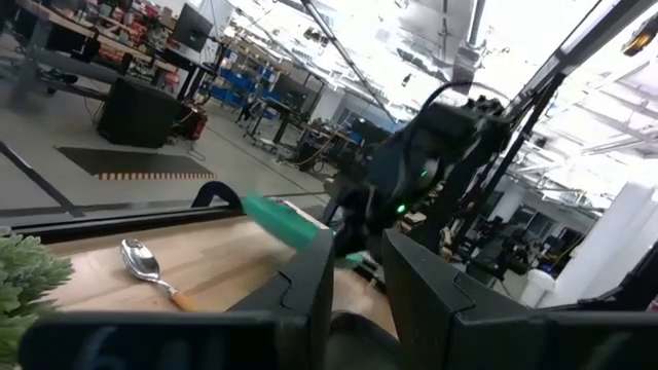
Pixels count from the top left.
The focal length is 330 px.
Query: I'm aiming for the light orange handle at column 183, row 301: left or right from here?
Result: It's left for the light orange handle at column 183, row 301.
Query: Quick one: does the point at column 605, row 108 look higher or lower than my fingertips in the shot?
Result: The point at column 605, row 108 is higher in the shot.
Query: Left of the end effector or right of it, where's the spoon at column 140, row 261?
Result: Left, judging by the image.
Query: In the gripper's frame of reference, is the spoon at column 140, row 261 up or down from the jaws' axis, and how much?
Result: Just 0.167 m down.
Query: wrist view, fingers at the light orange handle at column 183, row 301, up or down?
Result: The gripper should go down.
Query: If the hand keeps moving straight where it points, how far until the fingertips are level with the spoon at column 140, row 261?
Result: Roughly 0.251 m ahead of the tips.
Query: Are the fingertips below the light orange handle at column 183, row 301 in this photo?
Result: No.
